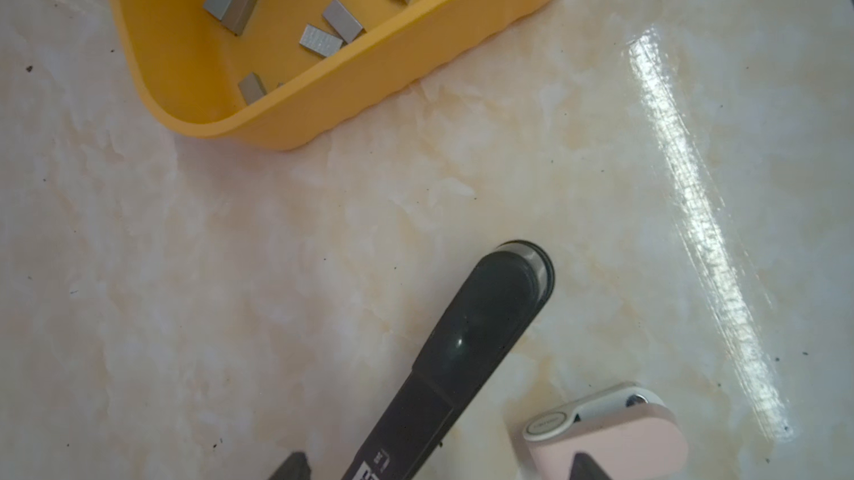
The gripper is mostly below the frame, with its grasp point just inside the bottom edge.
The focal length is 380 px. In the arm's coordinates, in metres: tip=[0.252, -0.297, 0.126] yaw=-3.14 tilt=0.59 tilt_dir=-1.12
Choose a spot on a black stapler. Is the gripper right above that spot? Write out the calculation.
Black stapler: at (459, 346)
Going straight down, the gripper lands at: (477, 396)
Offset right in the picture: about -0.006 m
Offset up in the picture: about 0.019 m
Picture right, in the arm's axes = (cos(yaw), sin(yaw)) = (cos(-3.14), sin(-3.14)) = (-1.000, -0.002)
Picture up, in the arm's axes = (-sin(yaw), cos(yaw)) = (0.002, -1.000)
Move = offset right * picture right + offset up * picture up = -0.006 * (-1.000, -0.002) + 0.019 * (0.002, -1.000) = (0.006, -0.019) m
Goal = tip + move = (0.252, -0.297) + (0.006, -0.019) = (0.258, -0.316) m
Length of the move = sqrt(0.006^2 + (-0.019)^2) = 0.01992 m
Lined up (within 0.02 m)? 0.01992 < 0.02, so yes
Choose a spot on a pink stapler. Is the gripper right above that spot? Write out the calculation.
Pink stapler: at (613, 447)
Going straight down, the gripper lands at: (477, 396)
Offset right in the picture: about 0.054 m
Offset up in the picture: about -0.019 m
Picture right, in the arm's axes = (cos(yaw), sin(yaw)) = (cos(-3.14), sin(-3.14)) = (-1.000, -0.002)
Picture up, in the arm's axes = (-sin(yaw), cos(yaw)) = (0.002, -1.000)
Move = offset right * picture right + offset up * picture up = 0.054 * (-1.000, -0.002) + (-0.019) * (0.002, -1.000) = (-0.054, 0.019) m
Goal = tip + move = (0.252, -0.297) + (-0.054, 0.019) = (0.198, -0.278) m
Length of the move = sqrt((-0.054)^2 + 0.019^2) = 0.057 m
Lined up (within 0.02 m)? 0.057 >= 0.02, so no
